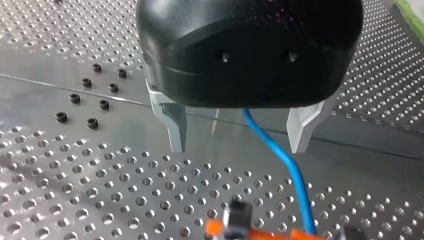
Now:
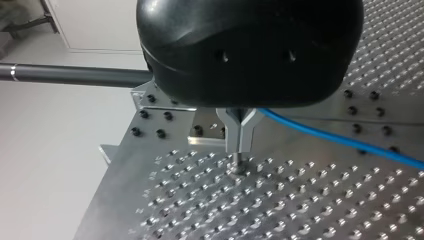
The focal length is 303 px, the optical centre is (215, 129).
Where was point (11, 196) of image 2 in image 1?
out of view
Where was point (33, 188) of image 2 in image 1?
out of view
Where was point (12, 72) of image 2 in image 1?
out of view
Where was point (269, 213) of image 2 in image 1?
out of view
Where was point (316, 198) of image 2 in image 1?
out of view
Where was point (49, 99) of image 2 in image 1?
out of view
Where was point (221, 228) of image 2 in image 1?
out of view
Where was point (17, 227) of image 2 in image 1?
out of view
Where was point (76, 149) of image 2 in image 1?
out of view
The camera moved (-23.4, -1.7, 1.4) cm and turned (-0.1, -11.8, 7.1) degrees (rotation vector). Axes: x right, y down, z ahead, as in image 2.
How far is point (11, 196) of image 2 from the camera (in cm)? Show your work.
In image 1: out of view, so can't triangulate
Depth ≈ 115.9 cm
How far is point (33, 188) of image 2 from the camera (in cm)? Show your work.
In image 1: out of view, so can't triangulate
Depth ≈ 117.8 cm
